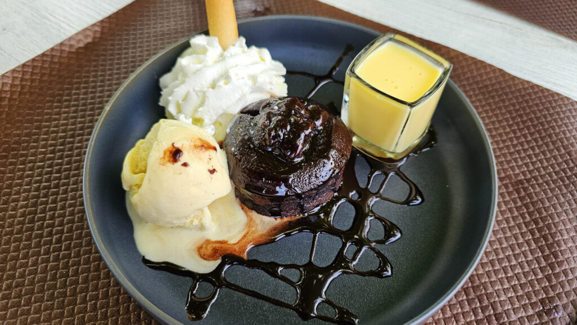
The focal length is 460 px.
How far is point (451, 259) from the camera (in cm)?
25.2
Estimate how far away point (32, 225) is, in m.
0.261
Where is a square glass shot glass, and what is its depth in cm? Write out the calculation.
Pixel: (391, 95)
Edge pixels: (371, 155), (411, 41)
Size in pixels = sqrt((411 - 371)**2 + (155 - 41)**2) = 121 px
Actual size ~ 7.2 cm
Distance from the camera = focal length * actual size / size in pixels = 460 * 7.2 / 121 = 27.4 cm
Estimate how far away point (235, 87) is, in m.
0.283
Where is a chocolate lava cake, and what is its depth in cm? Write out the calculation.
Pixel: (287, 156)
Edge pixels: (230, 176), (349, 134)
Size in pixels = sqrt((349 - 230)**2 + (176 - 134)**2) = 126 px
Actual size ~ 6.9 cm
Distance from the camera = focal length * actual size / size in pixels = 460 * 6.9 / 126 = 25.2 cm
